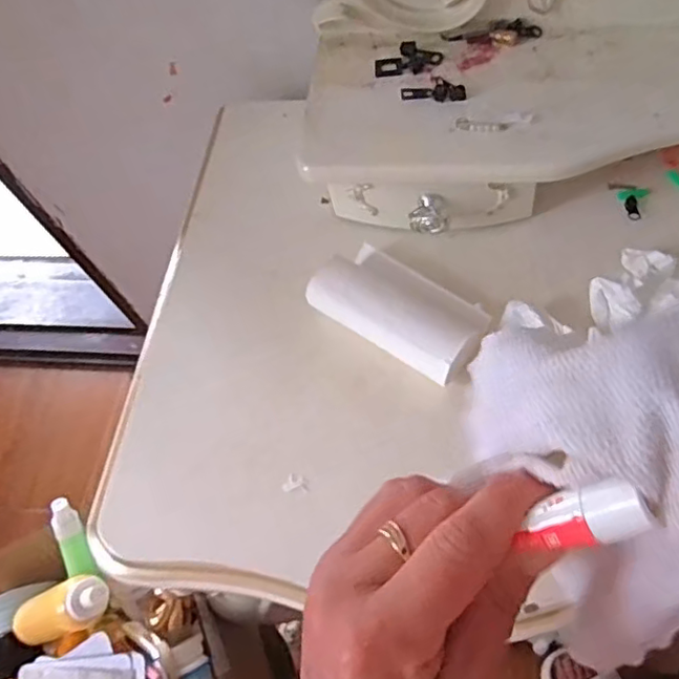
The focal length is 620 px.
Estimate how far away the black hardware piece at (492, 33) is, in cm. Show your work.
Endpoints: (440, 34), (542, 31)
Physical size: about 8.5 cm
Size in pixels = sqrt((542 - 440)^2 + (34 - 31)^2) = 102 px
Depth = focal length * physical size / size in pixels = 620 * 8.5 / 102 = 51.7 cm
